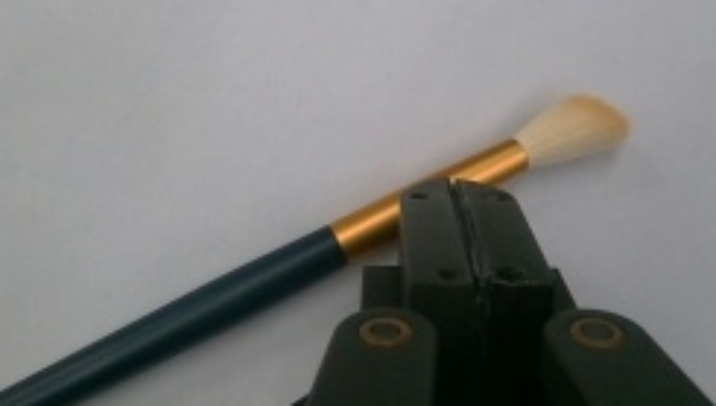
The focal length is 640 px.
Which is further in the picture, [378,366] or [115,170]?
[115,170]

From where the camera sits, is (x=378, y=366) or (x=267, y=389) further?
(x=267, y=389)

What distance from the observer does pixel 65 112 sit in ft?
0.37

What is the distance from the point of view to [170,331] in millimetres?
104

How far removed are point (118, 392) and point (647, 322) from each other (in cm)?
9.2

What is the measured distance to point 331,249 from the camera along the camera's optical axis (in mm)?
107

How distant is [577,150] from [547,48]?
0.02 metres

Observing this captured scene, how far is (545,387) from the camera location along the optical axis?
6.9 cm

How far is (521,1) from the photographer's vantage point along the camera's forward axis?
12.2 centimetres

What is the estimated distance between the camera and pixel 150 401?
0.340 ft

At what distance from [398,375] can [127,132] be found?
72 mm

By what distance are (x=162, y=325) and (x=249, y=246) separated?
1.9 cm

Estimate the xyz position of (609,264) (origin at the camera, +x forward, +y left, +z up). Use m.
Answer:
(0.114, -0.046, -0.011)

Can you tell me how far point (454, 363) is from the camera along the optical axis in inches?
3.00

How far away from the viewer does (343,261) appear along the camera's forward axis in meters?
0.11

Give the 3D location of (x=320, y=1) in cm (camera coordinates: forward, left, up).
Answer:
(11.9, 0.7, 3.7)

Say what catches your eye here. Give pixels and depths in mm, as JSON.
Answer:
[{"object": "paintbrush", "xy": [206, 308], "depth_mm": 105}]
